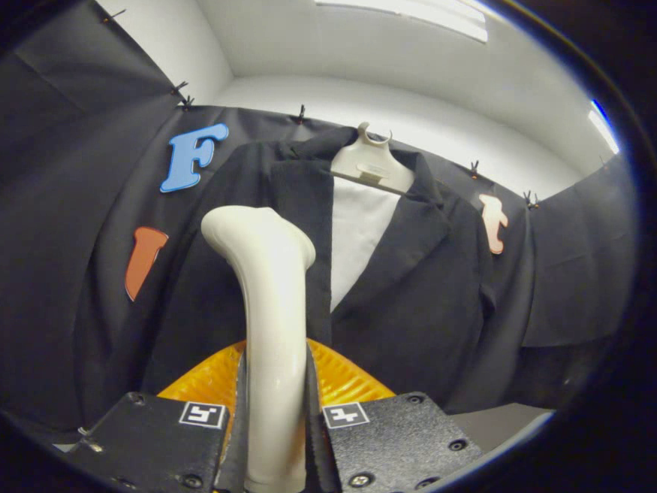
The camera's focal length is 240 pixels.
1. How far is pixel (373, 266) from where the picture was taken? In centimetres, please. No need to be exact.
About 22 centimetres.
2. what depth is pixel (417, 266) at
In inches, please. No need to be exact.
About 10 inches.
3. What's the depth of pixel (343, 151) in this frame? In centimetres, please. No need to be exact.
About 32 centimetres.
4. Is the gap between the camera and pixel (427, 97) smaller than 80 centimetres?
No.
